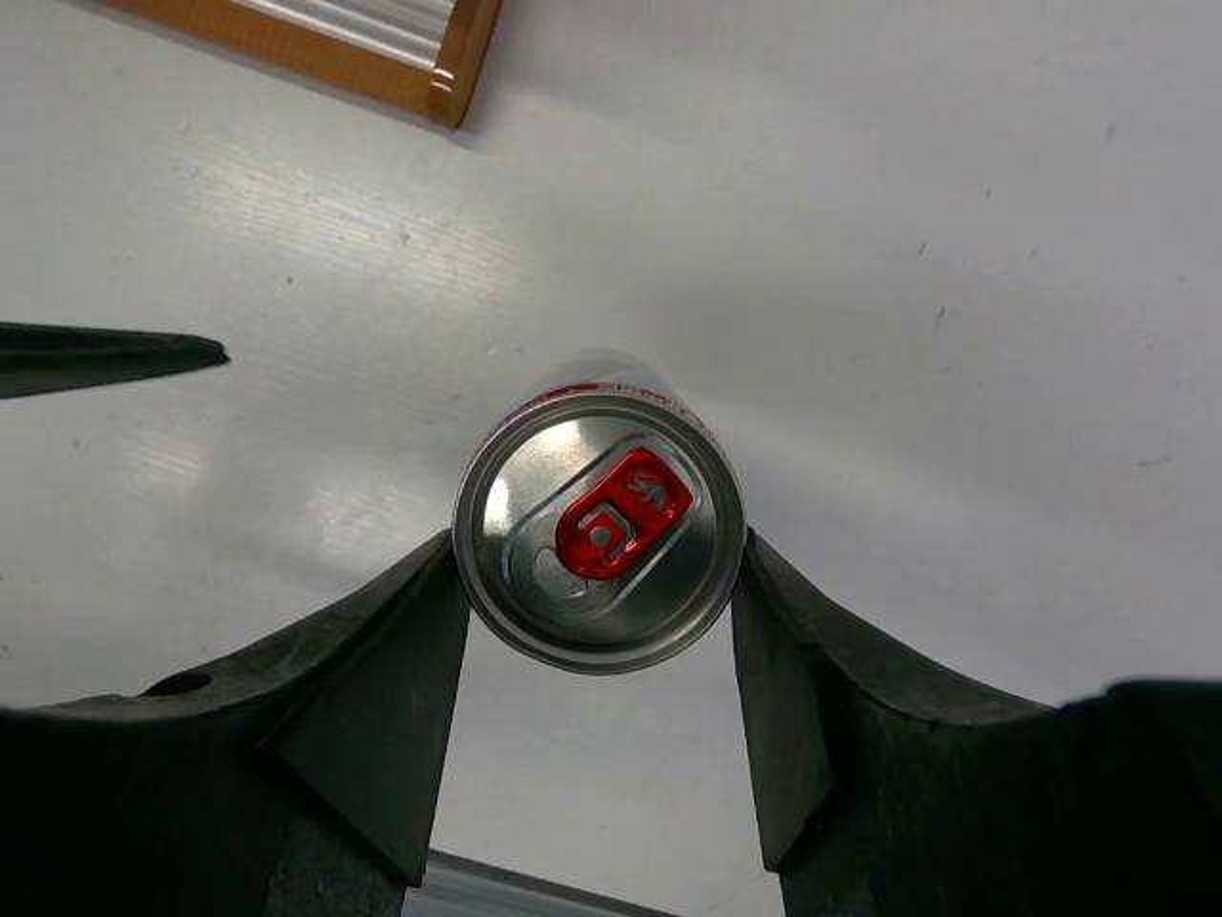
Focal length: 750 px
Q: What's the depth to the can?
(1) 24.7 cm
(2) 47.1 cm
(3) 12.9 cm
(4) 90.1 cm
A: (3)
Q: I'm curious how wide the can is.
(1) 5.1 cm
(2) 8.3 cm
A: (1)
